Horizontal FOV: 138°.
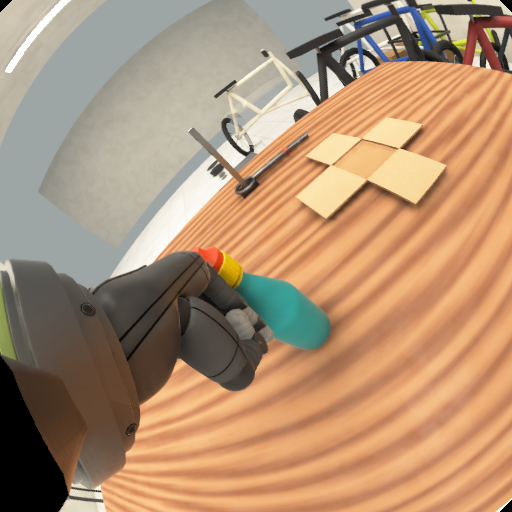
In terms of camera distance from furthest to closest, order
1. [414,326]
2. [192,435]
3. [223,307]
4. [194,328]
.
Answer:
1. [192,435]
2. [414,326]
3. [223,307]
4. [194,328]

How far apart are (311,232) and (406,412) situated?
0.950 ft

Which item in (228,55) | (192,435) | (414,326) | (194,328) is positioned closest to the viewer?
(194,328)

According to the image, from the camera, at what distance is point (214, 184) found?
3227 millimetres

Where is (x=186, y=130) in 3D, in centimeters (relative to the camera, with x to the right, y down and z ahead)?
(-227.4, -410.6, 588.1)

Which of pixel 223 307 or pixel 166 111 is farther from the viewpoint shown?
pixel 166 111

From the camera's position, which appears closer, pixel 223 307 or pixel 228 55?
pixel 223 307

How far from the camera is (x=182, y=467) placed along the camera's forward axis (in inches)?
8.74

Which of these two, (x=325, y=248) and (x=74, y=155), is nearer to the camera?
(x=325, y=248)

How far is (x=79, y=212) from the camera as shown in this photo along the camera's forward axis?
5.843 meters

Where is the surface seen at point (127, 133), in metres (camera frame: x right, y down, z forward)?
(-4.138, -3.945, 5.192)

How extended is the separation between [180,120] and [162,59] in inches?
91.93

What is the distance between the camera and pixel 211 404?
0.900 ft

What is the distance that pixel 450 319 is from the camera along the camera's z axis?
0.486 feet

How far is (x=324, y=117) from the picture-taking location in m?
0.541

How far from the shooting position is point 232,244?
18.43 inches

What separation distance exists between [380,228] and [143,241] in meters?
5.033

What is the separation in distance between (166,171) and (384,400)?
7653mm

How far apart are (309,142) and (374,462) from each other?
2.116 feet

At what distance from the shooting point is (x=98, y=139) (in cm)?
486.6

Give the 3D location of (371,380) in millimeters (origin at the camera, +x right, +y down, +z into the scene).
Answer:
(121, 130, 174)

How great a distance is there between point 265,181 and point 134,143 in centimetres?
723.0

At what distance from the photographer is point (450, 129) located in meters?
0.233
